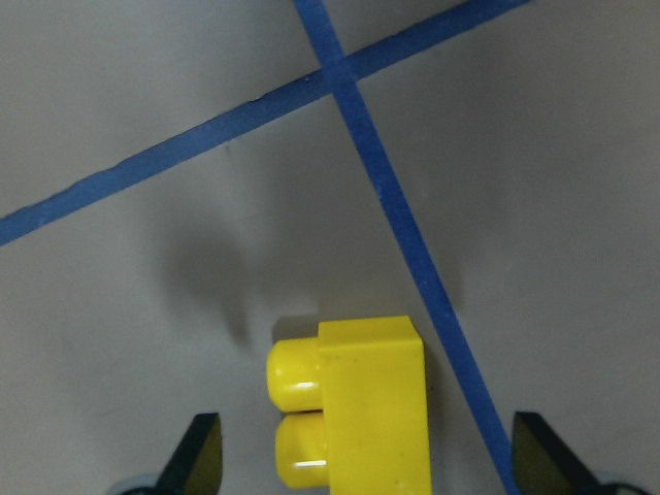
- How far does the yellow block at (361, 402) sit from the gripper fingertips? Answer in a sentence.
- From the fingertips, the distance to the yellow block at (361, 402) comes to 1 centimetre.
